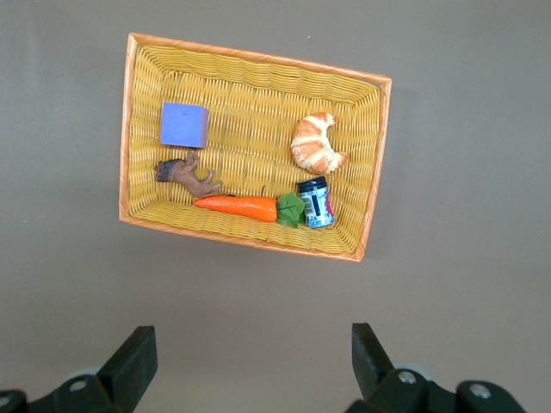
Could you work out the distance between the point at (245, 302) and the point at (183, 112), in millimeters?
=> 344 millimeters.
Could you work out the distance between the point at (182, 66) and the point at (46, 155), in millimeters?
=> 285 millimeters.
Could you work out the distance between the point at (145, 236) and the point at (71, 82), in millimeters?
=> 288 millimeters.
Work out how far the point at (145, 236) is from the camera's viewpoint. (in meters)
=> 0.591 meters.
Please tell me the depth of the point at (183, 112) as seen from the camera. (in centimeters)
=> 50.3 centimeters.
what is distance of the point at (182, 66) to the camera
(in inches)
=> 20.8 inches.
